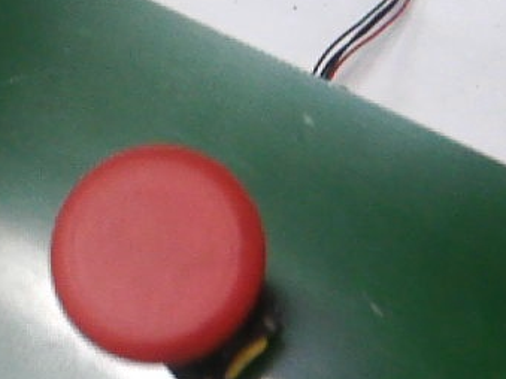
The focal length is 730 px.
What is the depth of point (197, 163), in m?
0.12
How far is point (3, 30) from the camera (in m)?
0.22
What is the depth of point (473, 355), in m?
0.19
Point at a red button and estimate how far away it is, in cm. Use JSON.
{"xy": [157, 255], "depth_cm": 12.1}
